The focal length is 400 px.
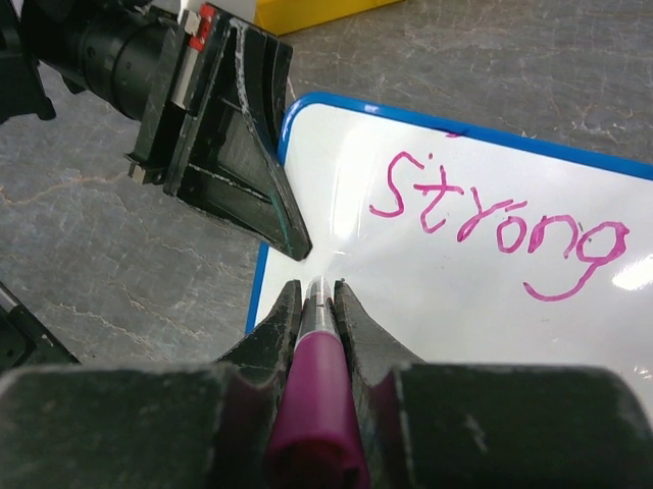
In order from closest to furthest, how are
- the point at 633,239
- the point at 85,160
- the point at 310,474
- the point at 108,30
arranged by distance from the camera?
the point at 310,474, the point at 633,239, the point at 108,30, the point at 85,160

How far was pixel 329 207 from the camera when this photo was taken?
21.7 centimetres

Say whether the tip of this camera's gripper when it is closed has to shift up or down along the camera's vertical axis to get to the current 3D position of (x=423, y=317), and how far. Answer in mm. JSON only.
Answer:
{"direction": "down", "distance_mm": 19}

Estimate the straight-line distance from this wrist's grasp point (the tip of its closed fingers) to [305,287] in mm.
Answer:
85

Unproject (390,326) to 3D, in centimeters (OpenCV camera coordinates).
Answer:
(3.6, 4.4, 21.7)

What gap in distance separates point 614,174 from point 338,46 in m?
0.333

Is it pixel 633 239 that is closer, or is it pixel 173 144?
pixel 633 239

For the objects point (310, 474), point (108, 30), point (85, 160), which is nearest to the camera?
point (310, 474)

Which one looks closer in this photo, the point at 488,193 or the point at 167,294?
the point at 488,193

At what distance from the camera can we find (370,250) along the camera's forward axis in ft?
0.696

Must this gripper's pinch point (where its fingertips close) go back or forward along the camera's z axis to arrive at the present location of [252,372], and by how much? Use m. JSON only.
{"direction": "back", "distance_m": 0.076}

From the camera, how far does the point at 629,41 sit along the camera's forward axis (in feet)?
1.185

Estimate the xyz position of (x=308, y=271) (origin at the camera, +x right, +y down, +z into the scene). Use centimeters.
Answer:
(-0.9, 1.5, 23.0)

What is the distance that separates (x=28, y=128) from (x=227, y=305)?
13.56 inches

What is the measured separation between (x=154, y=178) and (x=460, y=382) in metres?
0.214

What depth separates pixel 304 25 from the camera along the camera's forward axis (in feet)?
1.420

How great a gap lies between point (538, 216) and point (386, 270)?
76mm

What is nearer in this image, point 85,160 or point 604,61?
point 604,61

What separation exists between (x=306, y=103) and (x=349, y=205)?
58 mm

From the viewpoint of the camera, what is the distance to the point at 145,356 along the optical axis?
0.323 m

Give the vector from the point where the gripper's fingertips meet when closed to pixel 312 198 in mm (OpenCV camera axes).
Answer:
(-4, -44, 70)

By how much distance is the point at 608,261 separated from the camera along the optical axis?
16.9 cm

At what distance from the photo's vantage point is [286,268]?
235 millimetres

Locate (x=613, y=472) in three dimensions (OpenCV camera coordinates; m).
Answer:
(0.022, 0.018, 0.030)

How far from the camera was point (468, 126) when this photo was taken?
0.593ft

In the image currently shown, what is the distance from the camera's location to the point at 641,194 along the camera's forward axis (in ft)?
0.525

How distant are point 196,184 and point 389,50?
282mm
